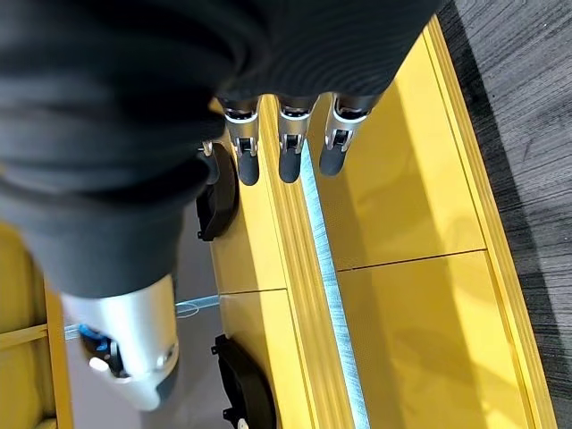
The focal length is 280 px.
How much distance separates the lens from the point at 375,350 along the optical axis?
645 millimetres

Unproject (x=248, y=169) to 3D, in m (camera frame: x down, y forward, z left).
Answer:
(-0.035, 0.168, 0.015)

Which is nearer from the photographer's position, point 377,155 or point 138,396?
point 138,396

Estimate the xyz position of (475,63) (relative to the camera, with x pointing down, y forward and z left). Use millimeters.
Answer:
(-343, 586, -423)

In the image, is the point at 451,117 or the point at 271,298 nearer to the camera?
the point at 271,298

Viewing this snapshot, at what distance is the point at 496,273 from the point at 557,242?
193 mm

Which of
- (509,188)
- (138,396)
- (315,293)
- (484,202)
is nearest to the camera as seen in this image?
(138,396)

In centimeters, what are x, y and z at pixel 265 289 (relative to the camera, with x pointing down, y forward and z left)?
(7.2, 33.4, 0.8)

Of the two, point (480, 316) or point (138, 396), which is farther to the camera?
point (480, 316)

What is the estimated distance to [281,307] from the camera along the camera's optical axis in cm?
30.0

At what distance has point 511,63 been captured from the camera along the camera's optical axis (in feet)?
1.73

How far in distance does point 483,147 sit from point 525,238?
0.655ft

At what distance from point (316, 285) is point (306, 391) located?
0.10 meters

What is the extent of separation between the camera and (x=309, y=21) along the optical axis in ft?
0.19

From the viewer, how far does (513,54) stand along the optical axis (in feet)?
1.72

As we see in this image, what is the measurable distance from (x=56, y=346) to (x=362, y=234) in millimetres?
642

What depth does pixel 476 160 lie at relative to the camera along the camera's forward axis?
1.477 feet

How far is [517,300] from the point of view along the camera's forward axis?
413mm

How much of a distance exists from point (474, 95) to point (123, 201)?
2.480 ft

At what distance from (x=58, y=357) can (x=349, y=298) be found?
0.61 m

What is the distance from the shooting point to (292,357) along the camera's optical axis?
285 millimetres

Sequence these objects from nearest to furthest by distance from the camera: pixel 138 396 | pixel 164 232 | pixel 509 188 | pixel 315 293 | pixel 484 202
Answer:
pixel 164 232, pixel 138 396, pixel 315 293, pixel 484 202, pixel 509 188

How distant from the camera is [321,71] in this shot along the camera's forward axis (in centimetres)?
7.4
